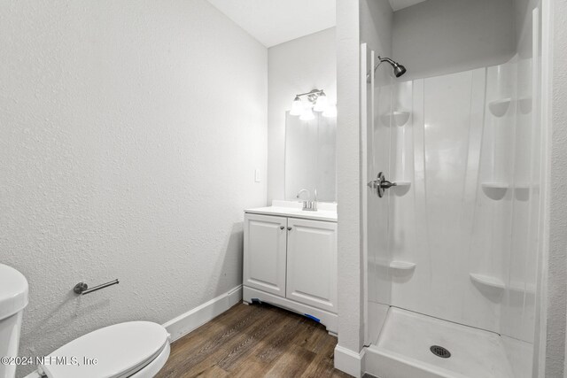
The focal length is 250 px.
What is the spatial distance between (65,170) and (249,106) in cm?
155

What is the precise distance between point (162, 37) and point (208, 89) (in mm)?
441

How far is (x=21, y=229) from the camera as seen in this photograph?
1.08 metres

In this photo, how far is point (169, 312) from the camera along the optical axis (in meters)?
1.69

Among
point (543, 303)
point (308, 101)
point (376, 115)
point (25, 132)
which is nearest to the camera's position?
point (543, 303)

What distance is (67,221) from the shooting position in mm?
1220

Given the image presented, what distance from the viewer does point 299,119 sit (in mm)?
2412

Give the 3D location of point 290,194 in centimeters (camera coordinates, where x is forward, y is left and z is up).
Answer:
(249, -7, -5)

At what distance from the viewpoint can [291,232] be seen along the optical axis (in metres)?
1.98

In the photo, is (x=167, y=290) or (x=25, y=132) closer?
(x=25, y=132)

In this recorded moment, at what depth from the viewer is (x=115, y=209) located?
1409 millimetres

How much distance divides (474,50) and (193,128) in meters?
2.08

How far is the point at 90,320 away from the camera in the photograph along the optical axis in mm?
1303

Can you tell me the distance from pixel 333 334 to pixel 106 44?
230 cm

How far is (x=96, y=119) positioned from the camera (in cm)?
132

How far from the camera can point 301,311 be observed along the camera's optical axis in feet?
6.36

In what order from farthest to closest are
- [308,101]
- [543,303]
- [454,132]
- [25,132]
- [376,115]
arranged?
[308,101]
[454,132]
[376,115]
[25,132]
[543,303]

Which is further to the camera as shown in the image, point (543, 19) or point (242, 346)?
point (242, 346)

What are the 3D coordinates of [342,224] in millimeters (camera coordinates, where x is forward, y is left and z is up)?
(1429, -339, -204)

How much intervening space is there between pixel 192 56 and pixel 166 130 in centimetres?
62

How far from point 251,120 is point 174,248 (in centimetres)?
135

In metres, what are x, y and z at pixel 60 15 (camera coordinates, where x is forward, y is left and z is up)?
(1.18, 1.06, 0.82)

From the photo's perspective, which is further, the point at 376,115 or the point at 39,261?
the point at 376,115
